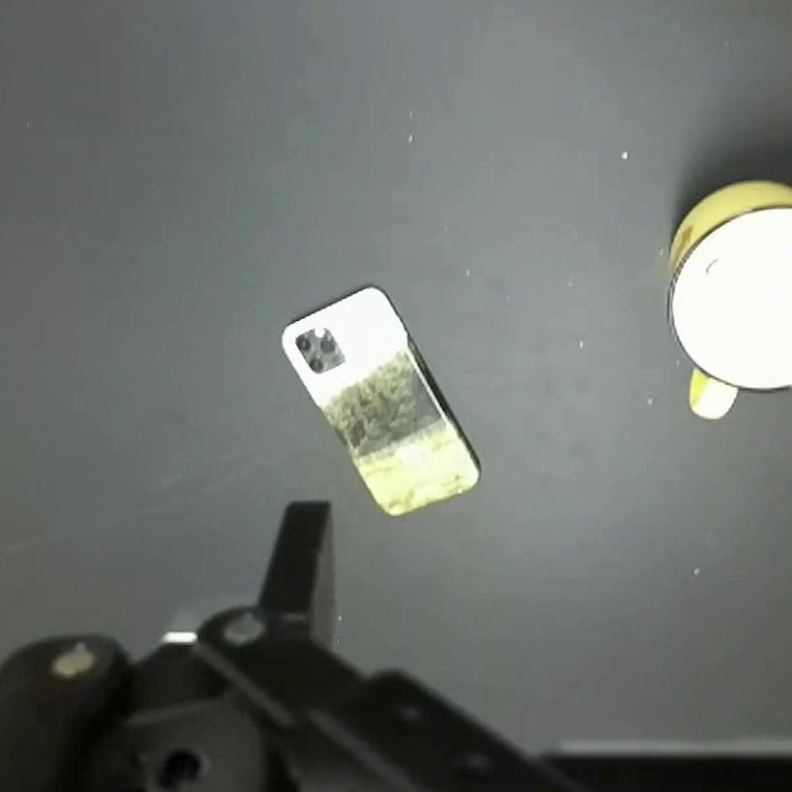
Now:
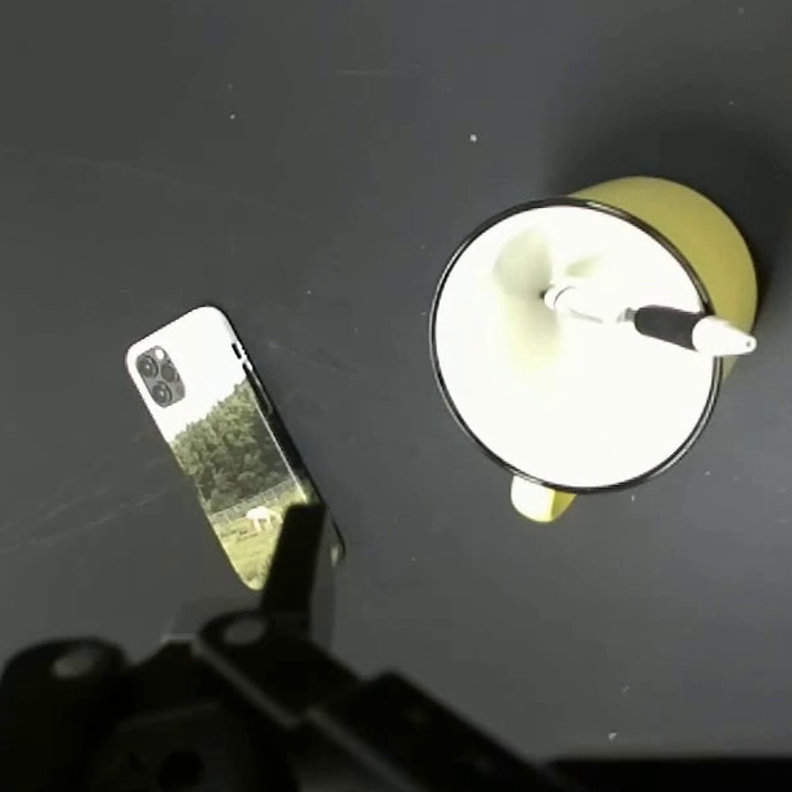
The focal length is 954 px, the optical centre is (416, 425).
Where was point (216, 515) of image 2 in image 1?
[363, 458]
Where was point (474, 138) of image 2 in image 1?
[625, 155]
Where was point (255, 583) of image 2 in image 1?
[395, 510]
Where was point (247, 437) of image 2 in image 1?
[404, 391]
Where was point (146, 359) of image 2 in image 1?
[305, 337]
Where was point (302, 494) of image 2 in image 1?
[451, 432]
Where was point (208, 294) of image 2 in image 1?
[365, 279]
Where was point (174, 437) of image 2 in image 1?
[327, 399]
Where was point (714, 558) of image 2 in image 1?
[782, 437]
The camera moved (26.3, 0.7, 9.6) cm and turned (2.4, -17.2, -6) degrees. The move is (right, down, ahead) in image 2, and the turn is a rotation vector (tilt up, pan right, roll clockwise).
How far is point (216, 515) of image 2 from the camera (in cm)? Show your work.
Same point in image 1: (363, 458)
Lens distortion: small
With the camera's turn undone = (363, 458) rotated by (-2.4, 17.2, 6) degrees = (648, 509)
Shift in x = 648 − 216 = 432 px
Pixels from centre = 648 − 416 = 232 px
Depth = (focal length × move right − pixels from centre × move ahead) ÷ shift = (954 × 26.3 − 232 × 9.6) ÷ 432 = (25090.2 − 2227.2) ÷ 432 = 22863 ÷ 432 = 52.9 cm
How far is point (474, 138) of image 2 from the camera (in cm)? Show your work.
Same point in image 1: (625, 155)
Lens distortion: small
With the camera's turn undone = (625, 155) rotated by (-2.4, 17.2, 6) degrees = (982, 209)
Shift in x = 982 − 474 = 508 px
Pixels from centre = 982 − 416 = 566 px
Depth = (focal length × move right − pixels from centre × move ahead) ÷ shift = (954 × 26.3 − 566 × 9.6) ÷ 508 = (25090.2 − 5433.6) ÷ 508 = 19656.6 ÷ 508 = 38.7 cm
